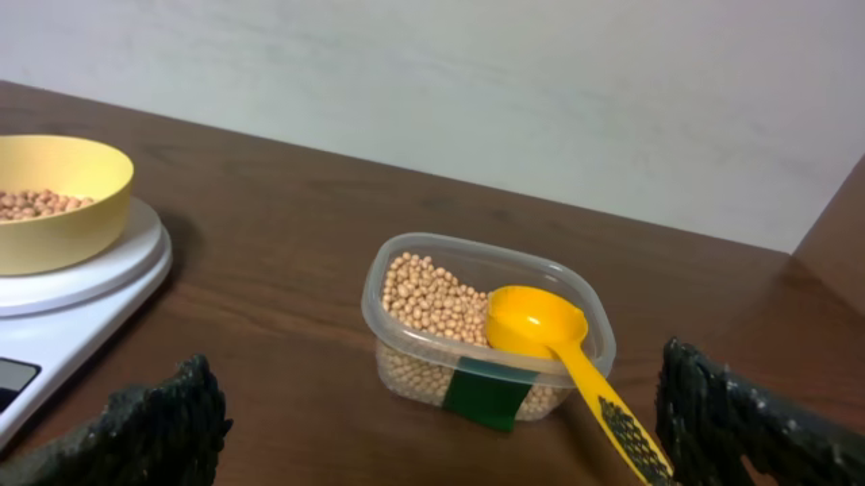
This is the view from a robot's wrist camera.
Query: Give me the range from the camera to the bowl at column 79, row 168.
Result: ~31.6 cm
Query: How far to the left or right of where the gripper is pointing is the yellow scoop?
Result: 6.9 cm right
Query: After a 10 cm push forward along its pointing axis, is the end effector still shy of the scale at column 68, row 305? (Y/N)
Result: Y
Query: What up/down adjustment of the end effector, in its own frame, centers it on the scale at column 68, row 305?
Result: 7.6 cm down
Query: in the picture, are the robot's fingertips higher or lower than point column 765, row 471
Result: higher
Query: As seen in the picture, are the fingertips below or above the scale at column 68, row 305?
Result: below
